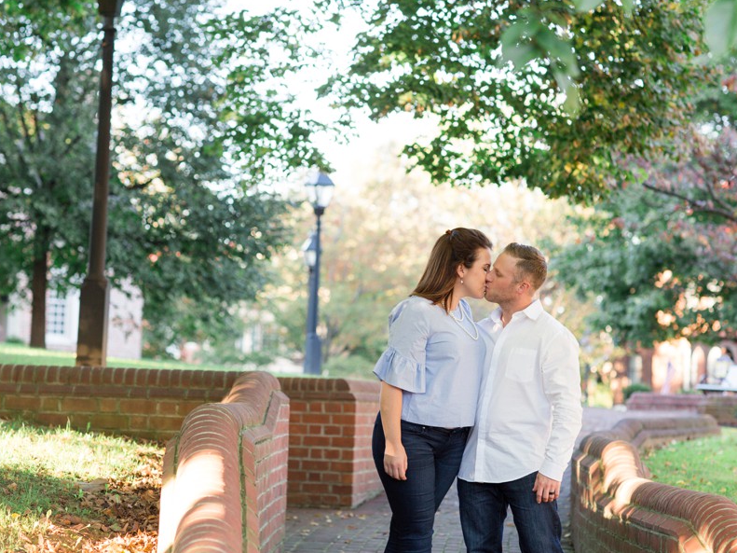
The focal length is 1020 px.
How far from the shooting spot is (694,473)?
33.7 feet

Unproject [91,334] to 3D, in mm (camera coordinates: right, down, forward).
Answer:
(-2627, 548, 9628)

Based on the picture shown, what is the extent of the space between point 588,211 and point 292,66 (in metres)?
19.0

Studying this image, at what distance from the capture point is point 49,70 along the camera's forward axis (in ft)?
70.2

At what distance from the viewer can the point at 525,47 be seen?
2.62 meters

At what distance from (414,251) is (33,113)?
2069 cm

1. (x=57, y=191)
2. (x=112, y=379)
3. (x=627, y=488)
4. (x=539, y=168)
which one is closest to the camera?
(x=627, y=488)

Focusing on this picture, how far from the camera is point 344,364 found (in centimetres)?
3701

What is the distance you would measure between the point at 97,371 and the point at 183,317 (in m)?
19.4

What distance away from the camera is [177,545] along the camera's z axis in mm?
3806

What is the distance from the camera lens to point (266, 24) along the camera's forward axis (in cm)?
1187

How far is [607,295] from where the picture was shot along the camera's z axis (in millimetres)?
26112

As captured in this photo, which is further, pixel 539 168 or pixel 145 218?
pixel 145 218

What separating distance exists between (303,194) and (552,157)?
92.6ft

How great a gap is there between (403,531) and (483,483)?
1.43 ft

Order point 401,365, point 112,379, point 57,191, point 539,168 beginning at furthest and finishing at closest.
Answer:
1. point 57,191
2. point 539,168
3. point 112,379
4. point 401,365

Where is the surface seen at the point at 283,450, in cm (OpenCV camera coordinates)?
(-64, 131, 767)

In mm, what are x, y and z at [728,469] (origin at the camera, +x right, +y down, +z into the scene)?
(3800, 2040, 10917)

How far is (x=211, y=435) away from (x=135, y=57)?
17.9 m

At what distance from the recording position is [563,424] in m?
4.63

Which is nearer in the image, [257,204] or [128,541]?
[128,541]

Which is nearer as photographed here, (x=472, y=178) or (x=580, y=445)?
(x=580, y=445)

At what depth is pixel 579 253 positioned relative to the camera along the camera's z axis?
26314mm
